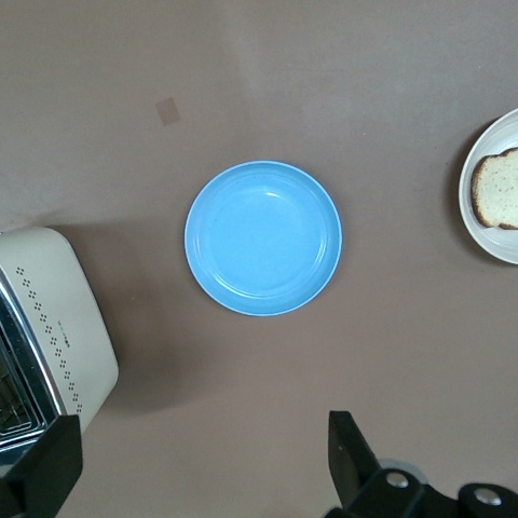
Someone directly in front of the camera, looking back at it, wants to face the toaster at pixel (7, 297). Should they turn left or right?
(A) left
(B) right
(B) right
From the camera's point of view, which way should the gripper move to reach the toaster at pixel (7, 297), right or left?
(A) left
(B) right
(A) left
